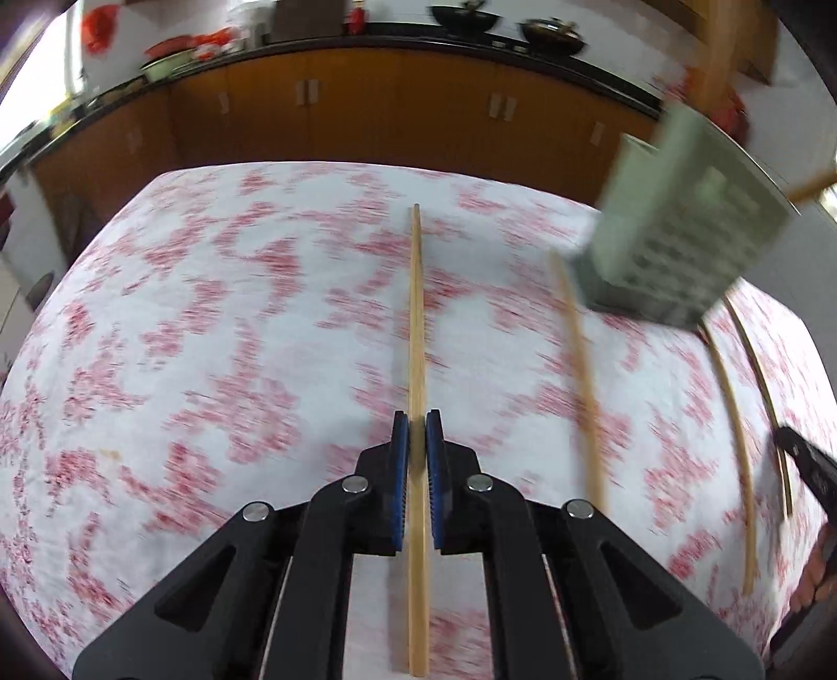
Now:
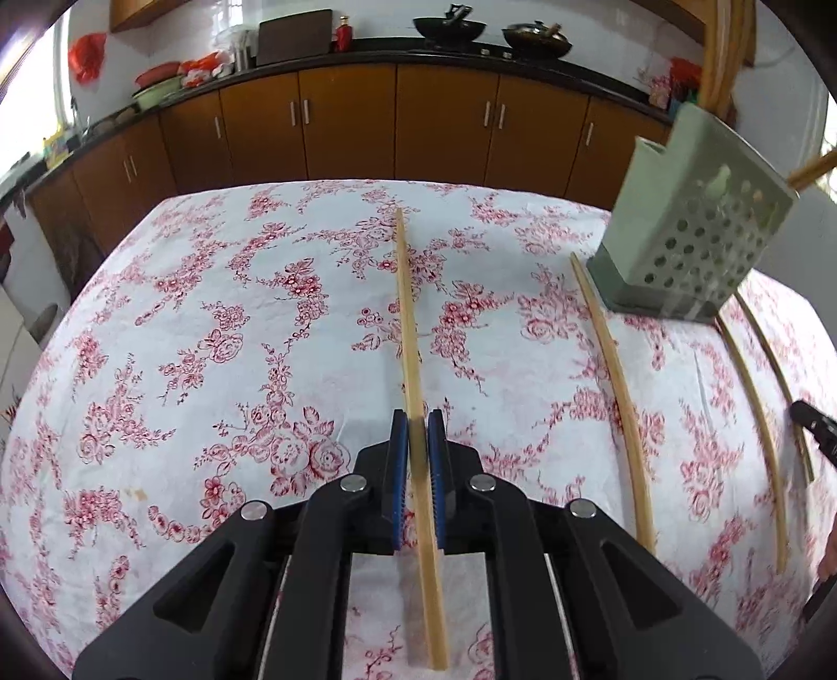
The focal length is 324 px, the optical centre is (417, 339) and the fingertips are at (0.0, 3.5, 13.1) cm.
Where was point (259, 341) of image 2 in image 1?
[235, 315]
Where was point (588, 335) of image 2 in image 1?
[558, 330]
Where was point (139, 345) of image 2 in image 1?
[125, 314]
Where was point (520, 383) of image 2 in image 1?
[481, 372]
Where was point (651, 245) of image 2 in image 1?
[635, 246]
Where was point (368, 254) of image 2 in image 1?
[347, 236]
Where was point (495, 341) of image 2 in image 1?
[462, 329]
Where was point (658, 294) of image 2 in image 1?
[639, 296]
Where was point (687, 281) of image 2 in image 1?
[671, 285]
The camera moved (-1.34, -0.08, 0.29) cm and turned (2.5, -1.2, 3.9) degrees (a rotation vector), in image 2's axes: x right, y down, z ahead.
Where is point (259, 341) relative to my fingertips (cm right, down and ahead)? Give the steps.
Same point in image 1: (235, 315)
Lens distortion: too large to triangulate
Depth ~ 15.2 cm
Right of the camera ~ -8.1 cm
Down from the camera ~ 0.1 cm
Offset = (right, down, depth) - fingertips = (-8.1, 0.1, 15.2) - (0.0, 3.5, 13.1) = (-8.1, -3.4, 2.1) cm
Between the fingers? no
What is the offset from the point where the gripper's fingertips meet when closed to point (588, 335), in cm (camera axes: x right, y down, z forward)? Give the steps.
Same point in image 1: (558, 330)
Lens distortion: too large to triangulate
Depth ~ 16.7 cm
Right of the camera ~ 9.8 cm
Down from the camera ~ -0.3 cm
Offset = (right, down, depth) - fingertips = (9.8, -0.3, 16.7) - (0.0, 3.5, 13.1) = (9.8, -3.8, 3.6) cm
Between the fingers? no
